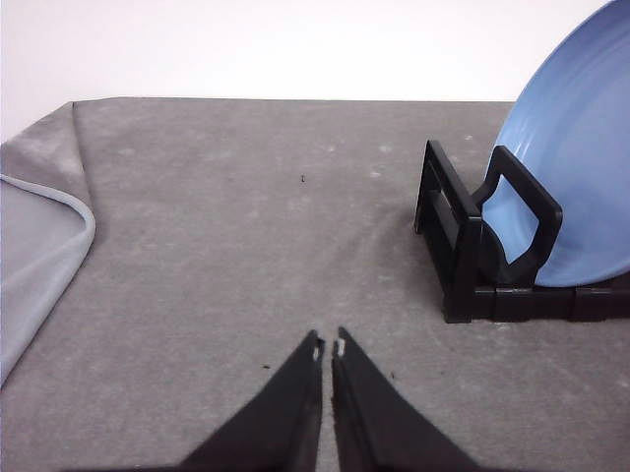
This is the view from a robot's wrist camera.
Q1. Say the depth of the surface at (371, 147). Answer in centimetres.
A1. 54.0 cm

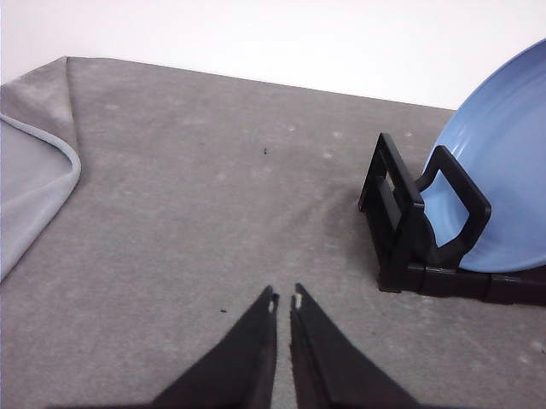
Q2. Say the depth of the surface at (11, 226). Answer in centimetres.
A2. 29.0 cm

